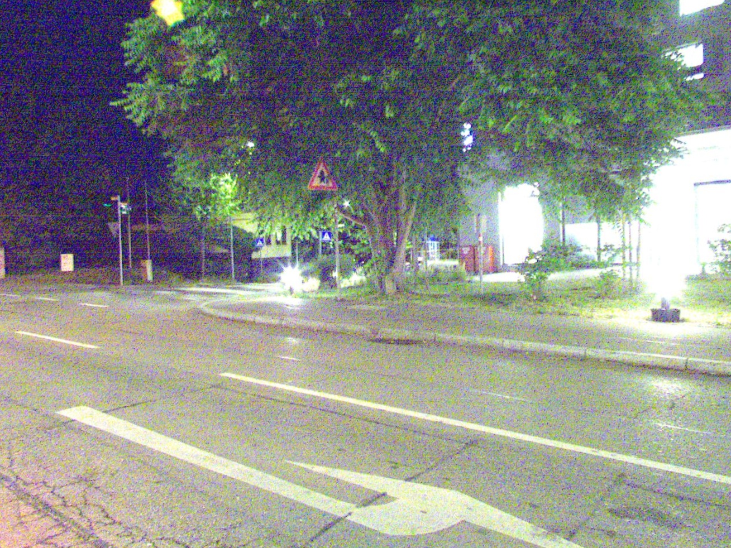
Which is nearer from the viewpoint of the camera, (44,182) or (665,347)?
(665,347)

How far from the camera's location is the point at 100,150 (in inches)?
1258

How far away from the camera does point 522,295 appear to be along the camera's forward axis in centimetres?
1269

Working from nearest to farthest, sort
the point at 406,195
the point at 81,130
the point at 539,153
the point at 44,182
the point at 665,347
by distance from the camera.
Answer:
the point at 665,347 → the point at 539,153 → the point at 406,195 → the point at 81,130 → the point at 44,182

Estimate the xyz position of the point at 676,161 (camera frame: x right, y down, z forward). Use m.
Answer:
(6.67, -2.36, 12.07)

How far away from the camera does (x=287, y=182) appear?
12.7 meters

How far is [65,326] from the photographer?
429 inches

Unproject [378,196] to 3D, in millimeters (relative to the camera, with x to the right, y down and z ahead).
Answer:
(322, -1814, 13246)

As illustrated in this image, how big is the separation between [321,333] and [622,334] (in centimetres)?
463

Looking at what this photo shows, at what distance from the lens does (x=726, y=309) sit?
31.9 feet

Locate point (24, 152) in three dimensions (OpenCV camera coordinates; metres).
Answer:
(-19.19, -6.67, 30.60)

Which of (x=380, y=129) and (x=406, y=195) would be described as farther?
(x=406, y=195)

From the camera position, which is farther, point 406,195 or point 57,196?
point 57,196

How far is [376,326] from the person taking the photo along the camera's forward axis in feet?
30.5

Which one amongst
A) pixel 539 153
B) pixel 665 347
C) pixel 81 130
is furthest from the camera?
pixel 81 130

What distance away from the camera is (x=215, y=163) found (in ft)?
44.8

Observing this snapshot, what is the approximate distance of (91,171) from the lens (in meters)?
33.0

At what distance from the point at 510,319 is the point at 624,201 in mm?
3246

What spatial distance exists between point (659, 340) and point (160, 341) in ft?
23.9

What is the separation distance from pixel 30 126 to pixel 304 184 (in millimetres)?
24550

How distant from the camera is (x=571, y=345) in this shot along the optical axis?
289 inches

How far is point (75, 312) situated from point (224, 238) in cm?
2635

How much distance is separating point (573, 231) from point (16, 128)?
91.3 feet
